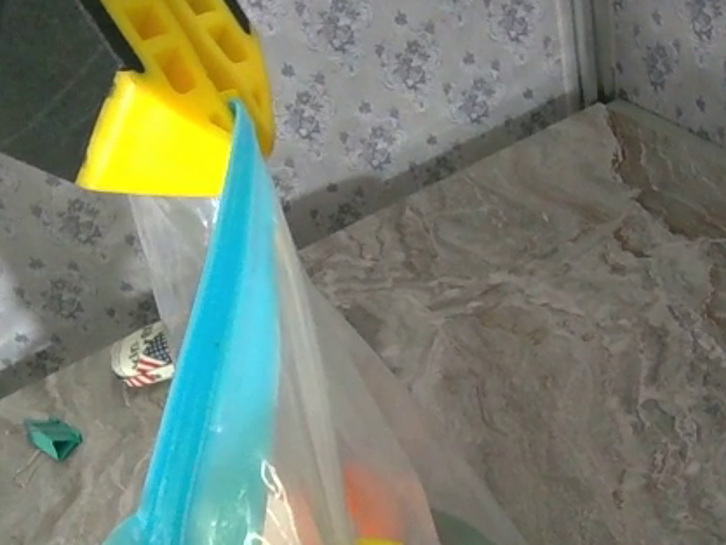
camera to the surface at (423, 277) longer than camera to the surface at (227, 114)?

Yes

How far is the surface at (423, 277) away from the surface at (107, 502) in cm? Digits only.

30.4

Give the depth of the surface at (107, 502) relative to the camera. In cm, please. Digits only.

48.5

